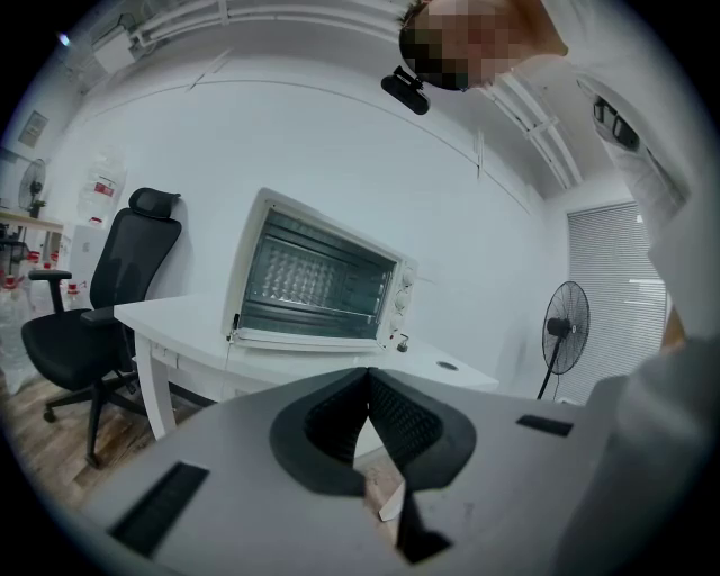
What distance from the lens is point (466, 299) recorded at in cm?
103.4

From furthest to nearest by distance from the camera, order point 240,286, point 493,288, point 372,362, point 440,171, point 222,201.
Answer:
point 493,288 → point 440,171 → point 222,201 → point 372,362 → point 240,286

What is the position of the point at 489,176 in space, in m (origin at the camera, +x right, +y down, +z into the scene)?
(1.092, -0.958, 1.093)

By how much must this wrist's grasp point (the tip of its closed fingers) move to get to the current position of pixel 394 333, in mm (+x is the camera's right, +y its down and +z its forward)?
(78, 69, 330)

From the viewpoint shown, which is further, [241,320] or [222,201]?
[222,201]

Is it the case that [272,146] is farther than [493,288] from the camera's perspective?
No

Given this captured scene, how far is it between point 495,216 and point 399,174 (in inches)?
34.88

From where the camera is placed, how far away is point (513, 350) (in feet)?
4.055

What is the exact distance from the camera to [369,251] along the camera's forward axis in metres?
0.379

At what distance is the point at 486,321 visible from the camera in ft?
3.606

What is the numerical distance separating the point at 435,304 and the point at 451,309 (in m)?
0.137

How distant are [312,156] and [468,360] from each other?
5.403 feet

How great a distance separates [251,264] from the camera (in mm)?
245

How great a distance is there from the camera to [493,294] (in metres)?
1.109

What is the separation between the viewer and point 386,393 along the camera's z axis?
8.9 centimetres

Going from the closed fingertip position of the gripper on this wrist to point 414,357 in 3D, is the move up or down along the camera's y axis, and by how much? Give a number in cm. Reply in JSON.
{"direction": "down", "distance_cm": 15.1}

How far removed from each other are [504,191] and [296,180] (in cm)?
170.1

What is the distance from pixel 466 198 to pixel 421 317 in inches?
35.59

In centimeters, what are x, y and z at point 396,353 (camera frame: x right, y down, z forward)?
(9.7, 18.7, 45.7)

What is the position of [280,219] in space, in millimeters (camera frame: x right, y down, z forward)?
(-148, -123, 279)

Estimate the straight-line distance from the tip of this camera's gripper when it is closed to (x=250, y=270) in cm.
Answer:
24.7

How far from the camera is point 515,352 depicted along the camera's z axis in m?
1.252

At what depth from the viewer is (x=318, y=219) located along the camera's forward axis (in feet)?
0.944

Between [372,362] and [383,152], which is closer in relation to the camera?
[372,362]

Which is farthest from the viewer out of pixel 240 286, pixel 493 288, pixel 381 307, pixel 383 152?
pixel 493 288

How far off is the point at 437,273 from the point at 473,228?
0.473 metres

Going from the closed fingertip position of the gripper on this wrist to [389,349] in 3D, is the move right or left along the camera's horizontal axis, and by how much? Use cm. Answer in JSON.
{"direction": "right", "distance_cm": 7.5}
